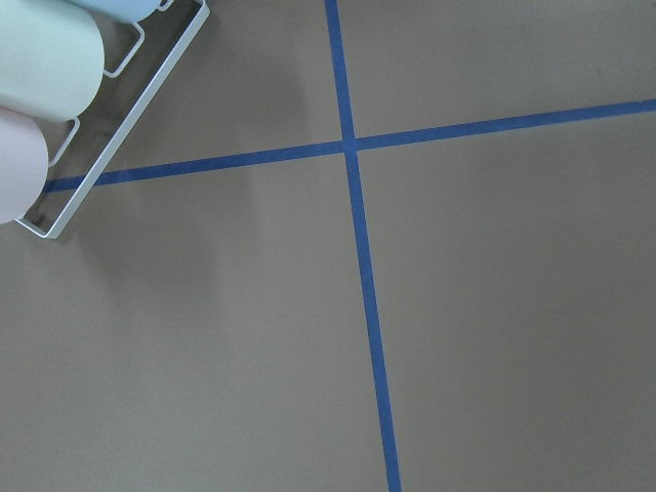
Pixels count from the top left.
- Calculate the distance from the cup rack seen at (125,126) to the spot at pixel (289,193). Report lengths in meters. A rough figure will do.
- 0.15 m
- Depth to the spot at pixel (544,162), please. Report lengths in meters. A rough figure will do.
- 0.38 m
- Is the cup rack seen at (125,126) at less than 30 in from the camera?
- yes
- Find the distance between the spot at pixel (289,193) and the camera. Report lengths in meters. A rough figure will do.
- 0.39 m
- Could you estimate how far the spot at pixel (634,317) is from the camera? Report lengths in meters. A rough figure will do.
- 0.37 m
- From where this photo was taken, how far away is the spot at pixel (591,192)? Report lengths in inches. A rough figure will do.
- 15 in
